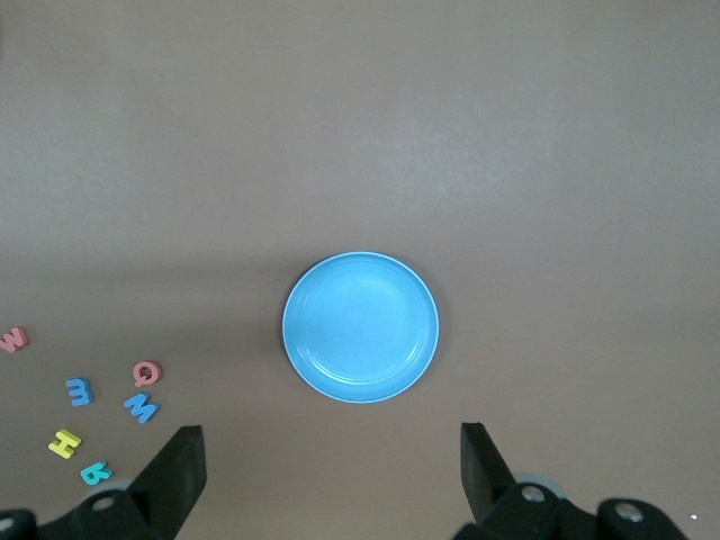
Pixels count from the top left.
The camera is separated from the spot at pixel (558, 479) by 60 cm.
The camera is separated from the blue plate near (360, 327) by 57 cm.
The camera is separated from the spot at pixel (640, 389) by 59 cm.
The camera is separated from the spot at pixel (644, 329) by 57 cm.
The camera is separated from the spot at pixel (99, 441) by 60 cm.
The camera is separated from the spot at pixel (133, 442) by 60 cm.
